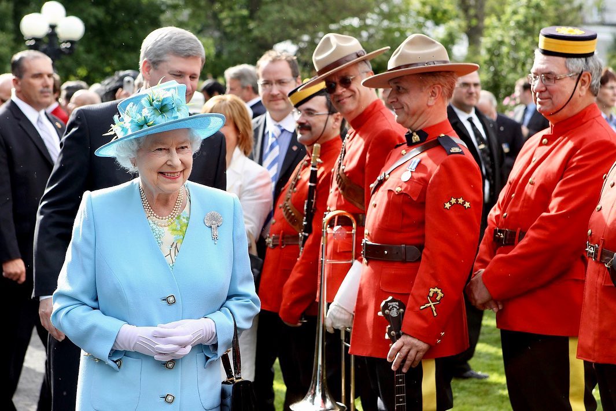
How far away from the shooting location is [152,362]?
318cm

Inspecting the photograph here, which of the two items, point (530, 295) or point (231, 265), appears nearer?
point (231, 265)

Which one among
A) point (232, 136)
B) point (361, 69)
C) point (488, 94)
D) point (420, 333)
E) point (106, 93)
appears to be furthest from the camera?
point (488, 94)

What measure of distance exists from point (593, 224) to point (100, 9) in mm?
25795

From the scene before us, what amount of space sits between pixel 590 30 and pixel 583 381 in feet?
6.11

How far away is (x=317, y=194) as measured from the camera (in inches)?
207

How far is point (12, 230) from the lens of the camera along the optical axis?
5.97 meters

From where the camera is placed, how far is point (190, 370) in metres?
3.24

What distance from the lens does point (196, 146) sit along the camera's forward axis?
3418 mm

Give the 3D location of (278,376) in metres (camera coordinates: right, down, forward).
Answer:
(-0.26, 1.51, 7.34)

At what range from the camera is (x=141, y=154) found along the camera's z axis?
10.8 ft

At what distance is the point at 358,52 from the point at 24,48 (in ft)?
73.6

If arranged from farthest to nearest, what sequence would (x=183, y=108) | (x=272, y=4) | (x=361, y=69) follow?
(x=272, y=4) → (x=361, y=69) → (x=183, y=108)

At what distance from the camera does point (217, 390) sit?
334 cm

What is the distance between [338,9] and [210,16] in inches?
206

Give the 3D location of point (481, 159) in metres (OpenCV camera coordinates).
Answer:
(1.54, -0.41, 7.39)

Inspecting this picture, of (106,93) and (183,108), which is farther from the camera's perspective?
(106,93)

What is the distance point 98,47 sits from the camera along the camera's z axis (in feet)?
91.8

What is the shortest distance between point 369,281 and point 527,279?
2.54ft

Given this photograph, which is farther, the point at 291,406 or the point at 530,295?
the point at 291,406

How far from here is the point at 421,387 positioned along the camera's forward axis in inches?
162

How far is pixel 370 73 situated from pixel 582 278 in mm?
1803

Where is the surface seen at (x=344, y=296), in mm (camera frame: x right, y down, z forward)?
(193, 483, 4410)
